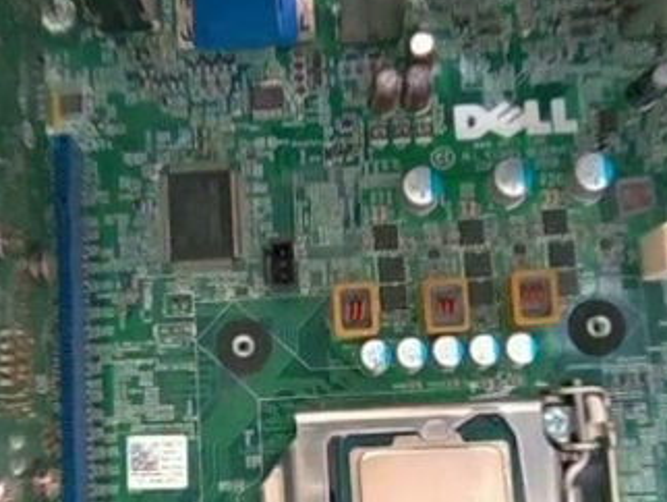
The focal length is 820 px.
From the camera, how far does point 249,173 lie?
18.1 centimetres

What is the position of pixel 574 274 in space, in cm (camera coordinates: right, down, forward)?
(5.0, 0.5, 17.8)

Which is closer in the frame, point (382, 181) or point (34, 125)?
point (34, 125)

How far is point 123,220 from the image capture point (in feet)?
0.585

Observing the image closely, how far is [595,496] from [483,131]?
0.262 ft

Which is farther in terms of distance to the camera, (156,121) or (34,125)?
(156,121)

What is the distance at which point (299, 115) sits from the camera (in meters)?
0.183

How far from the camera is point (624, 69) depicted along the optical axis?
18.8cm

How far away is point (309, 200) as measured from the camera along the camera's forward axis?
0.591ft

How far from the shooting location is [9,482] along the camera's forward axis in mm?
130

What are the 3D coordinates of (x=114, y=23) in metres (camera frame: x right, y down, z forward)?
(-0.048, -0.050, 0.183)

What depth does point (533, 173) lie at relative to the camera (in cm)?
18.3

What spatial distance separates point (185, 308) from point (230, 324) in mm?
11

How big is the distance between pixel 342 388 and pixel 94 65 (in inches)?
3.57

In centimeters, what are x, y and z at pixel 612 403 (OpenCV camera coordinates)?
(5.8, 3.2, 17.3)

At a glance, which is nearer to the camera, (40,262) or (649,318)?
(40,262)

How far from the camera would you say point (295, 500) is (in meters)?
0.166

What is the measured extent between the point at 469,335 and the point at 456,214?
0.027m

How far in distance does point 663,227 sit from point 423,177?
4.8 cm

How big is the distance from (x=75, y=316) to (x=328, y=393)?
56mm

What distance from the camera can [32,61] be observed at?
0.523 ft
